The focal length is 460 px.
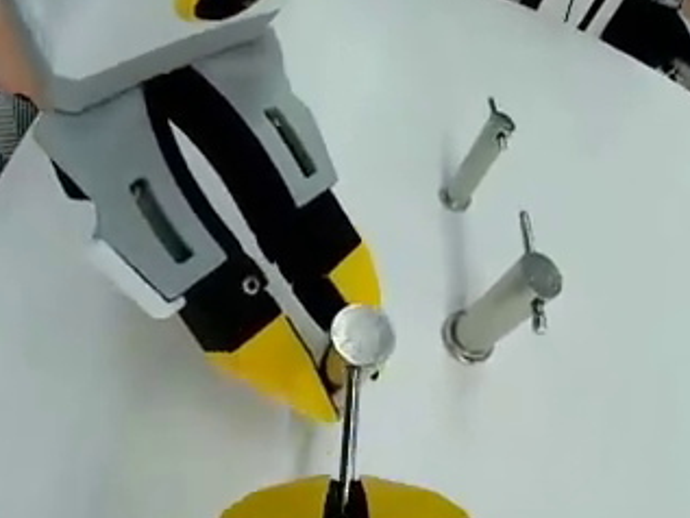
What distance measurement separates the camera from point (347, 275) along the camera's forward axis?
0.152m

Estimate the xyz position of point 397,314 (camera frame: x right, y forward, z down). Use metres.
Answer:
(0.024, 0.210, 0.025)

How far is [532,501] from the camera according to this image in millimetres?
176

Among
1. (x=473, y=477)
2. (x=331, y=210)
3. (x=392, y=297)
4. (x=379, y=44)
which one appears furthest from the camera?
(x=379, y=44)

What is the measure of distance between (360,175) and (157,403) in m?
0.156

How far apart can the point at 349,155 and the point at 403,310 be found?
9.6 centimetres

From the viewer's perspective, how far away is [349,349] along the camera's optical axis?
127mm

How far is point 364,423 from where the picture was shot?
180 mm

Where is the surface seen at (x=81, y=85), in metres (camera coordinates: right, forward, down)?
(-0.062, 0.092, -0.042)

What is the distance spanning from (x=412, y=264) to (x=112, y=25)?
17.7 cm

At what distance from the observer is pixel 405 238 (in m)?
0.234

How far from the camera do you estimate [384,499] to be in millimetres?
97

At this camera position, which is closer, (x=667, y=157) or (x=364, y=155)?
(x=364, y=155)

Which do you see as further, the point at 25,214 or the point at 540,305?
the point at 25,214

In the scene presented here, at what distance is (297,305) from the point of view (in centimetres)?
20.0

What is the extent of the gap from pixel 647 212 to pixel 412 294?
23.4cm

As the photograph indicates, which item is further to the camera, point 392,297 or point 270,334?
point 392,297

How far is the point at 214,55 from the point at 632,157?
1.193ft

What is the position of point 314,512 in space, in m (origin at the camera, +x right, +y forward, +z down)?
(-0.006, 0.088, 0.054)

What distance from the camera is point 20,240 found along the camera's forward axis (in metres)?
0.184

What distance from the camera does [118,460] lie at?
149mm

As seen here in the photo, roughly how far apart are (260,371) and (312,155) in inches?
2.81

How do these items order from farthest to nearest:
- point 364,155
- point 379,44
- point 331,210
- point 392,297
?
point 379,44
point 364,155
point 392,297
point 331,210
